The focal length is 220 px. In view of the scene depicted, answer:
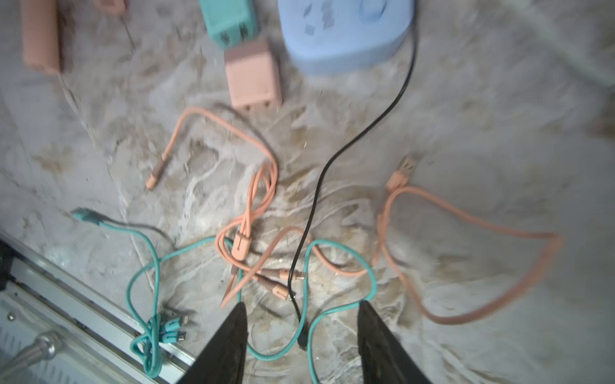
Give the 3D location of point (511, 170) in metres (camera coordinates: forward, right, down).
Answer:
(0.168, 0.162, -0.015)

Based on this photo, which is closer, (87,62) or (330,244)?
(330,244)

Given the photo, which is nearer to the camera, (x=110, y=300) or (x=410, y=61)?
(x=410, y=61)

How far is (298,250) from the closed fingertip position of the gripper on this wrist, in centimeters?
10.1

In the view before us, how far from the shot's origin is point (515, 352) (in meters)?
0.171

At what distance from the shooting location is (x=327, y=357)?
197mm

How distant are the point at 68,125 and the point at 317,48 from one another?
0.282 meters

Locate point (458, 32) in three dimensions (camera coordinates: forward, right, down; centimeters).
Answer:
(17.0, 12.3, -11.7)

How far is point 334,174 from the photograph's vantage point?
0.190 metres

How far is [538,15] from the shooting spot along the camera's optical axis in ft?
0.527

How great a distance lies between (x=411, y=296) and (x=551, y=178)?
0.445 feet

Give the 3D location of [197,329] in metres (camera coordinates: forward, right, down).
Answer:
(0.220, -0.107, 0.132)

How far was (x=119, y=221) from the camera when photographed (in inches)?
9.10

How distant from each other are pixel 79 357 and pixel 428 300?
0.375 m

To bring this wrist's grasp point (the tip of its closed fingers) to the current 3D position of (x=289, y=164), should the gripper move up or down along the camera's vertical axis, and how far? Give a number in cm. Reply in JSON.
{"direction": "up", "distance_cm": 7.3}

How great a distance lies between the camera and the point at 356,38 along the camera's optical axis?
0.155m

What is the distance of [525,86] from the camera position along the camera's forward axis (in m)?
0.164

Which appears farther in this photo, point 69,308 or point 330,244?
point 69,308

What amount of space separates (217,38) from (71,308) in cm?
32.1

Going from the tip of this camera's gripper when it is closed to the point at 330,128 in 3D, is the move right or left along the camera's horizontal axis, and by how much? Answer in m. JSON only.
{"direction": "right", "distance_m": 0.023}

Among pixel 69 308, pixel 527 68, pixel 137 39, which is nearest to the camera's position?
pixel 527 68

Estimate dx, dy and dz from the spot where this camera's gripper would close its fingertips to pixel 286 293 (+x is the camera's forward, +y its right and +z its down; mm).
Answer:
(104, -16, 38)

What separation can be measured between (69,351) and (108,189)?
7.19 inches

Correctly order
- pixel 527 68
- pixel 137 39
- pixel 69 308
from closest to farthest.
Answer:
1. pixel 527 68
2. pixel 137 39
3. pixel 69 308

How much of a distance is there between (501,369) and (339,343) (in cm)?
12.9

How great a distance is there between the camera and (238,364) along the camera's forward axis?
0.083 metres

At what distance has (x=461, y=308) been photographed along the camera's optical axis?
177 mm
